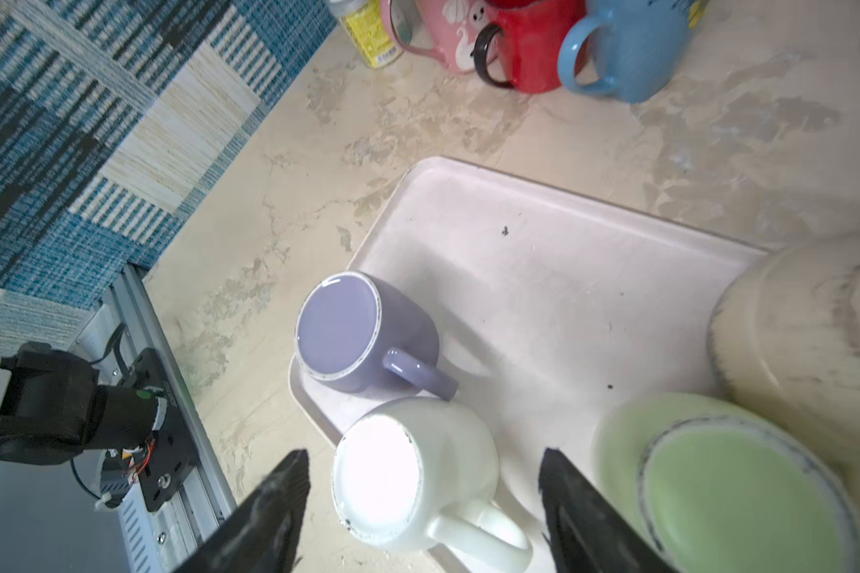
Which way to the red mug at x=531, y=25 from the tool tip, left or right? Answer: right
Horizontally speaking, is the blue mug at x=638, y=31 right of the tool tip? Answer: Yes.
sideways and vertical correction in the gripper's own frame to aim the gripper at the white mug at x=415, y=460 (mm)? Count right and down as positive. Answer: [-3, 53]
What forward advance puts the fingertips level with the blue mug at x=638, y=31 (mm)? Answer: 212
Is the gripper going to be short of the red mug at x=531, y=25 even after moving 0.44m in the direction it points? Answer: No.
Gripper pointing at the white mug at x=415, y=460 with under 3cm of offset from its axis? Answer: No.
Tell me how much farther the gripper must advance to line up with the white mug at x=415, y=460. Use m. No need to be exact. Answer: 0.04
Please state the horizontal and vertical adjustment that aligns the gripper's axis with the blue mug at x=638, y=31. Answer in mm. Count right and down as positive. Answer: [151, -133]
